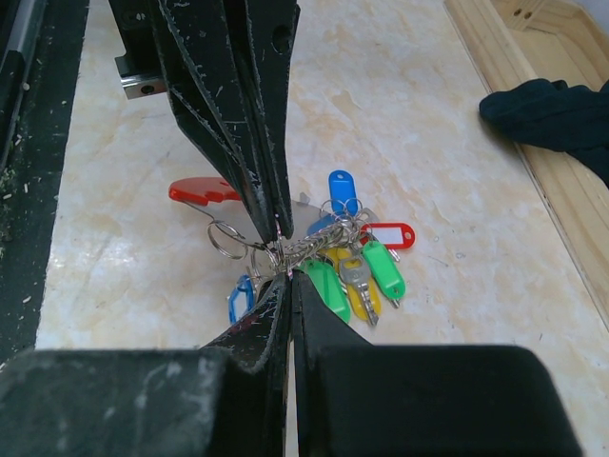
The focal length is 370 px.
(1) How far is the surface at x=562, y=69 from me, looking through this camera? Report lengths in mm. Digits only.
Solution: 571
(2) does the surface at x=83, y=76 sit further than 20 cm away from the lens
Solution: Yes.
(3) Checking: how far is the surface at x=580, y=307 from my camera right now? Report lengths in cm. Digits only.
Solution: 33.7
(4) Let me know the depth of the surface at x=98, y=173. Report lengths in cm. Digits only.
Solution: 26.5
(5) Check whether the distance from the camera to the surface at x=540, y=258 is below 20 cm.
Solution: No.
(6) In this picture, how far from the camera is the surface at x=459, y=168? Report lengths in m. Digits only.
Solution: 0.384
